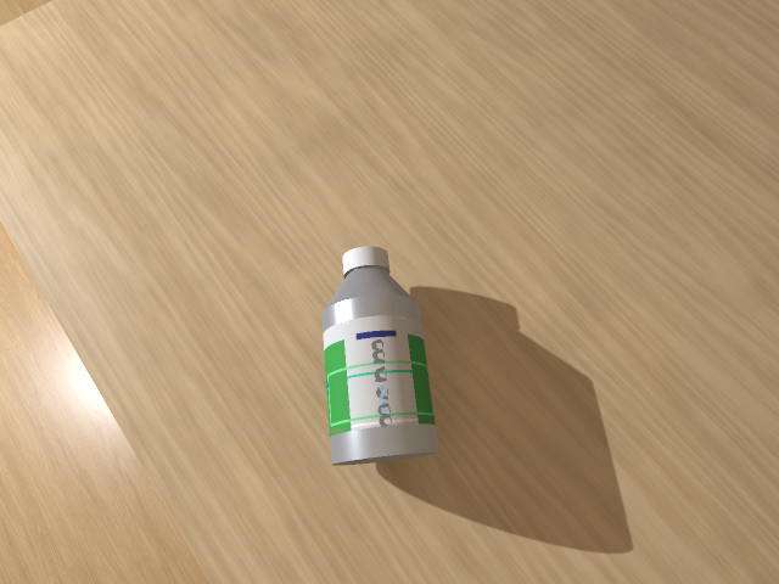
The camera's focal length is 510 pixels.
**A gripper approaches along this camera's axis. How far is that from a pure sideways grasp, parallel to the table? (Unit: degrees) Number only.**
69

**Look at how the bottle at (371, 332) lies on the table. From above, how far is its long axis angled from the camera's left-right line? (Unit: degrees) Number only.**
84

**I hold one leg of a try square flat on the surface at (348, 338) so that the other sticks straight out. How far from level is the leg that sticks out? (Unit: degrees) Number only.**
63

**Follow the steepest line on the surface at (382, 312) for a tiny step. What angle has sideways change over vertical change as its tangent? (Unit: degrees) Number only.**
76

